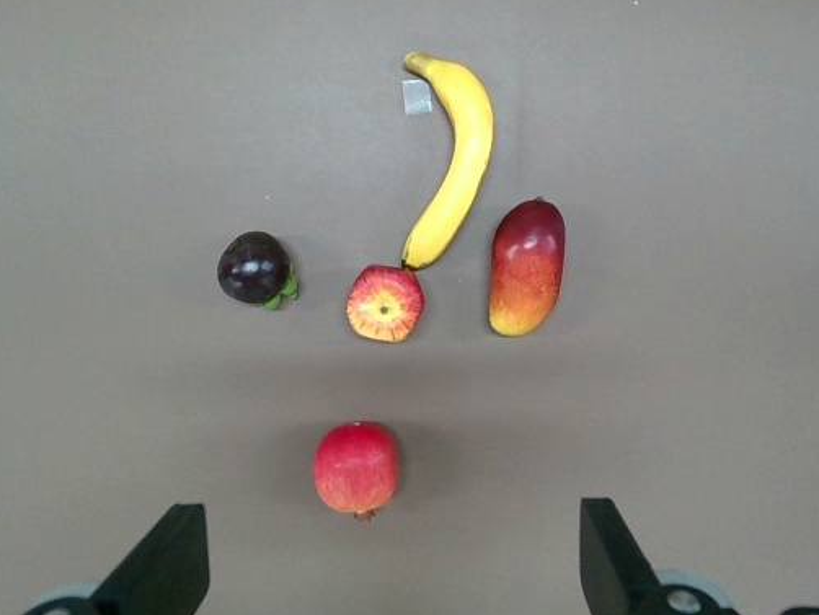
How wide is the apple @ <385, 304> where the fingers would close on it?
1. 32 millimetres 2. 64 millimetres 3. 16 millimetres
2. 64 millimetres
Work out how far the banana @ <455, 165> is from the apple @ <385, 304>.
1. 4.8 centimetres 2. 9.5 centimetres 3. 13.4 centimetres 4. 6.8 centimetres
3. 13.4 centimetres
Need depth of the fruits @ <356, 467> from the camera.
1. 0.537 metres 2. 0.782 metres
1. 0.537 metres
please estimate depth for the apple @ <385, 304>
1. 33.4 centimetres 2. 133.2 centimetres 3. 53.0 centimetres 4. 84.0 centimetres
3. 53.0 centimetres
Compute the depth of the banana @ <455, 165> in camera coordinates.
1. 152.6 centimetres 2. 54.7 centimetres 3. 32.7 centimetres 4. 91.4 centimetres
2. 54.7 centimetres
